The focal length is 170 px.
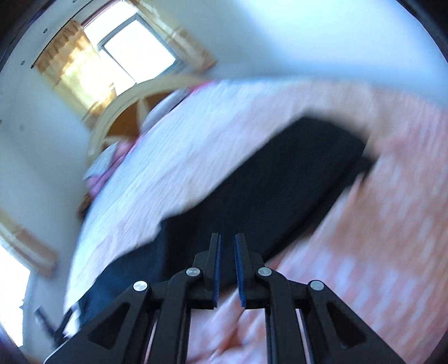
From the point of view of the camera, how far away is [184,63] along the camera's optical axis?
1455 mm

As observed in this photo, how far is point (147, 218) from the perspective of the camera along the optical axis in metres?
0.338

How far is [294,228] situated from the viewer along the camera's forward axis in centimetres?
15.1

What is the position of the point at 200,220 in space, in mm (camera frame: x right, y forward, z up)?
(-32, 219, -37)

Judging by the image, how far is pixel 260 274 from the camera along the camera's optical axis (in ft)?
0.240

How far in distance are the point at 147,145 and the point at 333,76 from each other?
1436mm

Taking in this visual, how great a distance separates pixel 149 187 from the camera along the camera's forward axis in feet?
1.470

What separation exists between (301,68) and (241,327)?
5.633 ft

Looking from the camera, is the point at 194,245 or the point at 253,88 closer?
the point at 194,245

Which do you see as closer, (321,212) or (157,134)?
(321,212)

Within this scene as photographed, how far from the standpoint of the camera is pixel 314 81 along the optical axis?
302 millimetres

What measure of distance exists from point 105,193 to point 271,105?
113.5cm

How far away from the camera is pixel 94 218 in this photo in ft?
2.582

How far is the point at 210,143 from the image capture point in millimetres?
372

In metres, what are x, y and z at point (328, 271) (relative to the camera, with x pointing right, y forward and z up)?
(0.085, 0.113, -0.065)

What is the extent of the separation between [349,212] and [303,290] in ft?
0.350

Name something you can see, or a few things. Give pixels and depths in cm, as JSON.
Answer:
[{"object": "pants", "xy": [280, 182], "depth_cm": 18.9}]

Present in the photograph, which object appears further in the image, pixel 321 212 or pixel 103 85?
pixel 103 85
